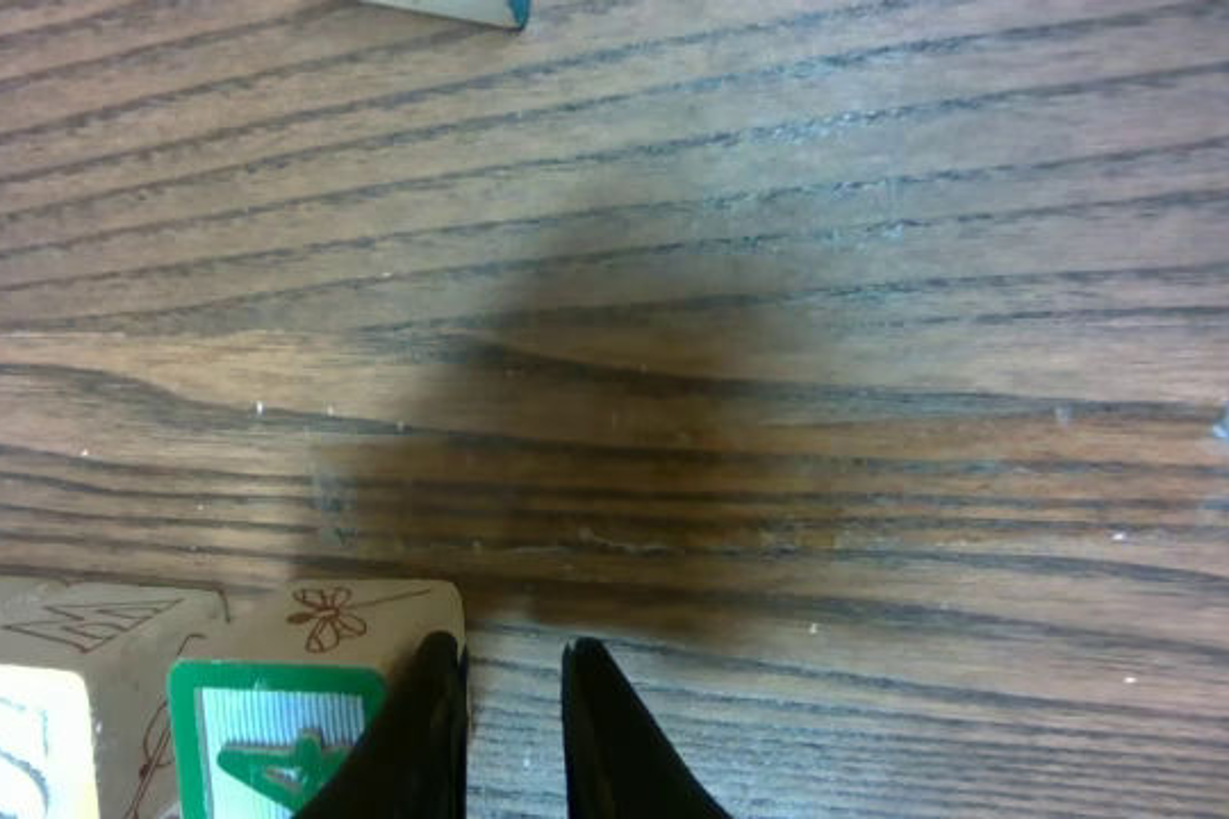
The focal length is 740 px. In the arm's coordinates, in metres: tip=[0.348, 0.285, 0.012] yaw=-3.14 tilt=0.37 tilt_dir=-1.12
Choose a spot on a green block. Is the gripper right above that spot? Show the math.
Green block: at (278, 729)
Spot straight below the gripper: (553, 619)
Offset right in the picture ~ -0.027 m
Offset up in the picture ~ -0.001 m
Picture right, in the arm's axes = (cos(yaw), sin(yaw)) = (cos(-3.14), sin(-3.14)) = (-1.000, -0.002)
Picture up, in the arm's axes = (-sin(yaw), cos(yaw)) = (0.002, -1.000)
Move = offset right * picture right + offset up * picture up = -0.027 * (-1.000, -0.002) + (-0.001) * (0.002, -1.000) = (0.027, 0.001) m
New position = tip + move = (0.348, 0.285) + (0.027, 0.001) = (0.375, 0.286) m
Distance to move = sqrt(0.027**2 + 0.001**2) = 0.027 m
Lined up (within 0.02 m)? 0.027 >= 0.02, so no
